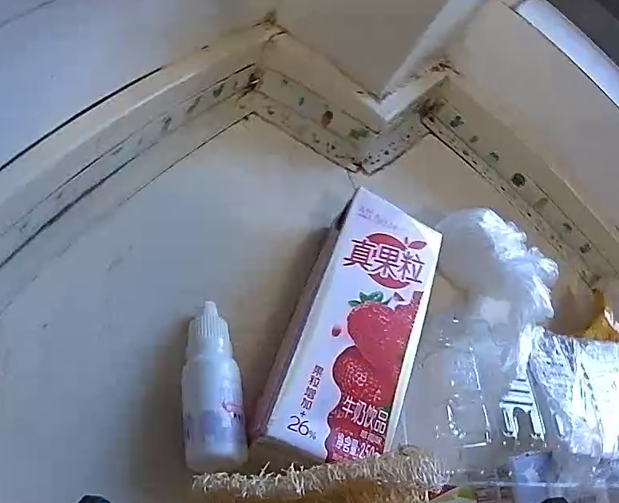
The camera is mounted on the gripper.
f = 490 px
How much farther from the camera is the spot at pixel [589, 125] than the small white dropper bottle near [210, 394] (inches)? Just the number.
5.3

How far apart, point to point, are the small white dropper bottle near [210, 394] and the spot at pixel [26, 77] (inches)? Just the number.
5.6

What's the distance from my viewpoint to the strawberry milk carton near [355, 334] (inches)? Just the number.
7.8

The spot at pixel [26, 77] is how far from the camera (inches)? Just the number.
6.2

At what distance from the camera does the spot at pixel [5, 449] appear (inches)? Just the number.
6.2

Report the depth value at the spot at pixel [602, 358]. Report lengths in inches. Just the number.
9.2

